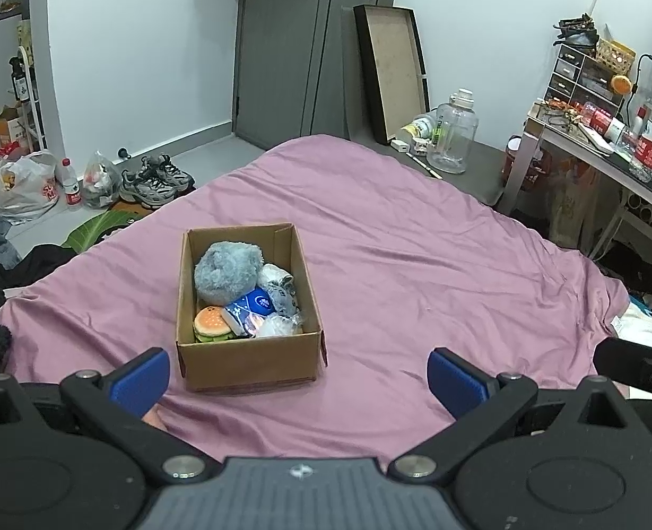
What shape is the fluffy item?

Round, like a ball

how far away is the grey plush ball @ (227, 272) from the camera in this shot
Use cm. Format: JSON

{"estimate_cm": 47.5}

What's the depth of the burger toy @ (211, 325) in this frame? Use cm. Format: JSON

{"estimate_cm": 46.5}

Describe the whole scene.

A surface covered with a pinkish-purple sheet fills the middle of a cluttered room, with an open box of small items on it. Shoes and plastic bags lie on the floor at the left, and a crowded desk stands at the right. Black gripper parts with blue pads are visible in the foreground.

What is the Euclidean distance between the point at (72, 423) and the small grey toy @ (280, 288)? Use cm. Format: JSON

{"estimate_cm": 43.5}

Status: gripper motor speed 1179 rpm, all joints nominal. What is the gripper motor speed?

The gripper motor speed is 1179 rpm.

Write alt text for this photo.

An open cardboard box of assorted items sits on a pink-purple sheet in front of a robotic gripper.

